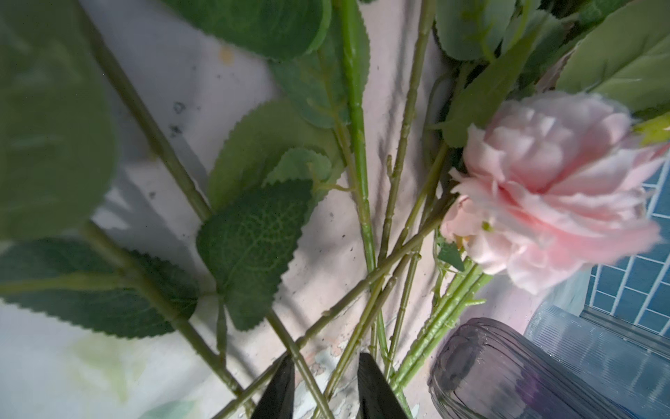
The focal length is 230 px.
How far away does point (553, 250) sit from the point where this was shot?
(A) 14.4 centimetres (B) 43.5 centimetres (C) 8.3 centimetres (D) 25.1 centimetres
C
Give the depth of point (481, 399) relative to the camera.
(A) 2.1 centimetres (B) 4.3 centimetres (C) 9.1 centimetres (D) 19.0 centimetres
D
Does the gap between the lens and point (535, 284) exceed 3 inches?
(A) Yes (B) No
A
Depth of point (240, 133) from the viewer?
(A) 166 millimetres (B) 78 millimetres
B
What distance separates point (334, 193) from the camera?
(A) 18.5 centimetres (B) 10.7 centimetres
B
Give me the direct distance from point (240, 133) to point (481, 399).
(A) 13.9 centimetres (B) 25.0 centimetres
B
